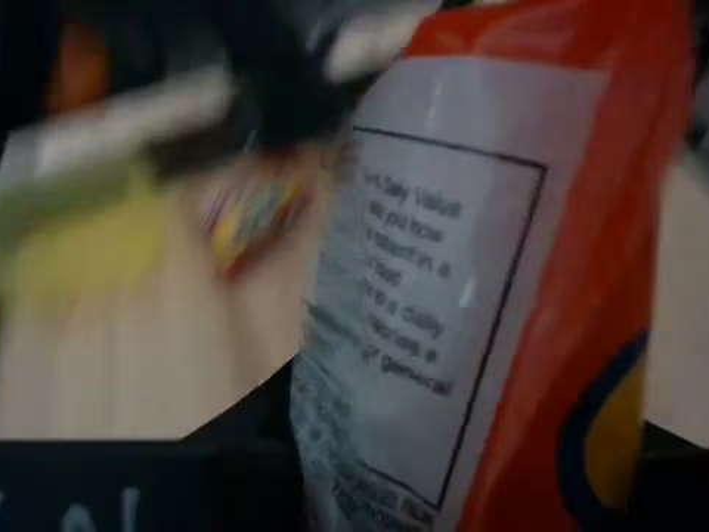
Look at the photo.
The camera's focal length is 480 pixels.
Question: Can you tell if the surface at (61, 178) is more than 30 cm away from the camera? (Y/N)
Answer: Y

Question: Pick the farther one: the surface at (115, 234) or the surface at (62, 152). Reply in plain English.
Answer: In terms of distance to the camera, between the surface at (115, 234) and the surface at (62, 152) the larger belongs to the surface at (62, 152).

Question: What depth does the camera see the surface at (163, 164) at? Reply in plain English.
Answer: The surface at (163, 164) has a depth from the camera of 58.1 cm.

Question: farther from camera: the surface at (234, 253) than the surface at (674, 392)? (Y/N)
Answer: Y

